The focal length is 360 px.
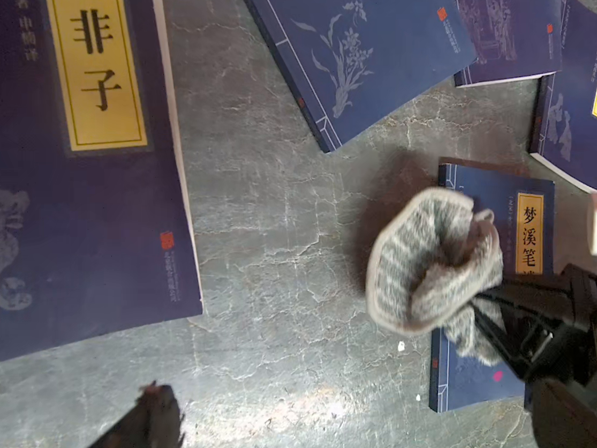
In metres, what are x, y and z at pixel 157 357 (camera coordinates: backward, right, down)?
(-0.211, -0.072, 0.065)

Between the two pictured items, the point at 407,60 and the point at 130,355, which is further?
the point at 407,60

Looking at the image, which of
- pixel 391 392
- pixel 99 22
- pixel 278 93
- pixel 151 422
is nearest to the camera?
pixel 151 422

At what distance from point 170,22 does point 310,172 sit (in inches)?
4.39

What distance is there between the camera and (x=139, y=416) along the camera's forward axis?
0.299ft

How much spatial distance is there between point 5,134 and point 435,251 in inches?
8.90

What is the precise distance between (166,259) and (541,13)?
0.374 meters

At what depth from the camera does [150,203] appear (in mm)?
175

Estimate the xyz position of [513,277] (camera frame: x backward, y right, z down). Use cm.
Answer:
(-25.1, 16.1, 3.8)

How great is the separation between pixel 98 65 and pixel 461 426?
347 mm

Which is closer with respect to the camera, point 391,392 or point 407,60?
point 407,60

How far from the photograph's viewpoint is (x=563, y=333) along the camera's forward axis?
21.3cm

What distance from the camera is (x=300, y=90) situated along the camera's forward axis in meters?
0.224

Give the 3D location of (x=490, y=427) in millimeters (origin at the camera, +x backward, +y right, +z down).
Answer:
(-318, 176, 173)

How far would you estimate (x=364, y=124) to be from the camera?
0.788 feet

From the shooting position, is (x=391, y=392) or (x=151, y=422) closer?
(x=151, y=422)

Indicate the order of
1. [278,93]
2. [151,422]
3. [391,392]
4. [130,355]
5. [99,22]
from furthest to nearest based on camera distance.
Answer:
[391,392]
[278,93]
[130,355]
[99,22]
[151,422]

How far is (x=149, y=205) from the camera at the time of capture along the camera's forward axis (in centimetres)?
17.5

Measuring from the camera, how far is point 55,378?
19.5cm

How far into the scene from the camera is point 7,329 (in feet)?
0.557

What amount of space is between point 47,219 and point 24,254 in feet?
0.051

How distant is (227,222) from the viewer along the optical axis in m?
0.221
